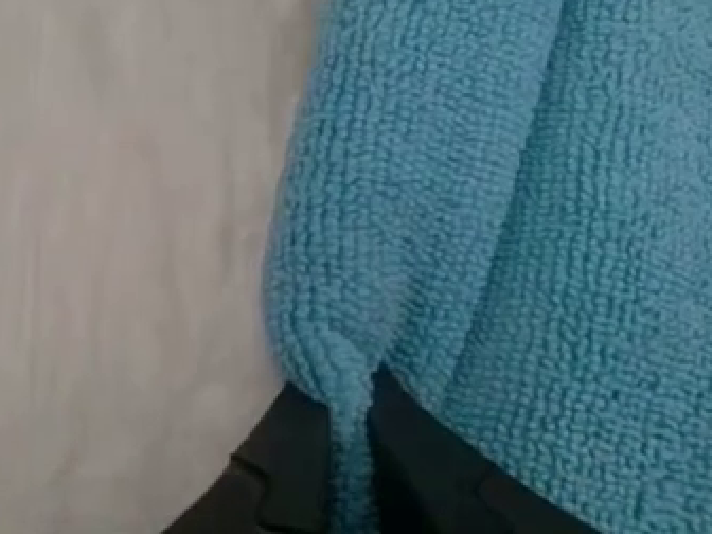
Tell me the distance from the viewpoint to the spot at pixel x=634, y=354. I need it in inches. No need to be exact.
5in.
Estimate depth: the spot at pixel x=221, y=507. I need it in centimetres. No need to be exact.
6cm.
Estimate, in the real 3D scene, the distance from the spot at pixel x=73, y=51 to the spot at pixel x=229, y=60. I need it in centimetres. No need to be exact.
3cm.
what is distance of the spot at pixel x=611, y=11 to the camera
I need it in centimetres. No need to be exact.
14cm.
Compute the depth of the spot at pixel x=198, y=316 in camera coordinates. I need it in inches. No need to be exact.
4in.
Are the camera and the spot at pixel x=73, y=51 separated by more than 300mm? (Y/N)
N.
